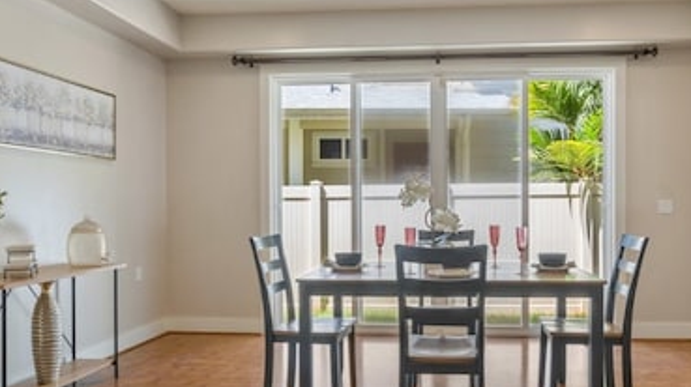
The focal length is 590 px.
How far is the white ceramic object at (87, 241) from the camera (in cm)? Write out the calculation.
Edge pixels: (85, 216), (85, 266)
Physical span ≈ 31.1 cm
Span in the image = 266 − 216 = 50 px
Distance from the camera = focal length × physical span / span in the image = 590 × 31.1 / 50 = 367.0 cm
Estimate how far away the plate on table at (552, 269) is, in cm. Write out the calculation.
Edge pixels: (533, 269), (573, 267)
Physical span ≈ 22.3 cm
Span in the image = √((573 − 533)² + (269 − 267)²) = 40 px
Distance from the camera = focal length × physical span / span in the image = 590 × 22.3 / 40 = 328.9 cm
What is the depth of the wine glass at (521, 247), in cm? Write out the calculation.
Edge pixels: (522, 225), (521, 269)
Physical span ≈ 25.6 cm
Span in the image = √((522 − 521)² + (269 − 225)²) = 44 px
Distance from the camera = focal length × physical span / span in the image = 590 × 25.6 / 44 = 343.3 cm
